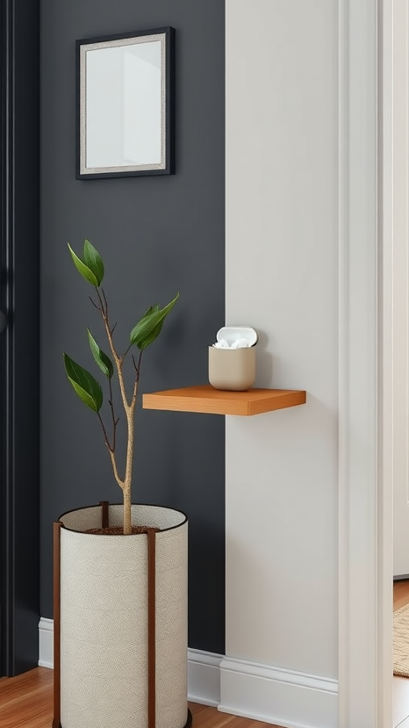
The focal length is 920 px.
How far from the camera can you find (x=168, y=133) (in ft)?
7.35

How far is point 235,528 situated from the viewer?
2.22 metres

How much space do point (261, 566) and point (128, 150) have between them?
3.52ft

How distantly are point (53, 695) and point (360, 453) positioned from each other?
2.97 feet

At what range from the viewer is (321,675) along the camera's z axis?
2.11 meters

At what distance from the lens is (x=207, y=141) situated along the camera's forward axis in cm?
222

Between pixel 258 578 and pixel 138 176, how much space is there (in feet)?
3.36

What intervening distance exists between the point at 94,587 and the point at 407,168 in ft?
6.01

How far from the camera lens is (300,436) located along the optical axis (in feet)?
6.94

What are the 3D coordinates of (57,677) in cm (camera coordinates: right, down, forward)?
(-33, 70, 209)

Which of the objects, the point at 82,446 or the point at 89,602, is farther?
the point at 82,446

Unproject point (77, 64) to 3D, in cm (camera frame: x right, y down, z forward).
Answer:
(-33, -78, 239)

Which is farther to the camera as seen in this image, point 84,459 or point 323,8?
point 84,459

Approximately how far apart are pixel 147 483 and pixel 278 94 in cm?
101

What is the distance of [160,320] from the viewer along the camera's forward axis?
207 cm

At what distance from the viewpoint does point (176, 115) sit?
2.26 m

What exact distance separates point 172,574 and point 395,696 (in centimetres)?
70

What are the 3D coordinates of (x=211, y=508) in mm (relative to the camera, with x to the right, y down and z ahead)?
(18, 350, 2259)

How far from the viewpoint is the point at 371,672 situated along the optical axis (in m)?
2.03

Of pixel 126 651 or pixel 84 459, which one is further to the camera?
pixel 84 459

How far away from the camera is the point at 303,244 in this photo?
2088 millimetres
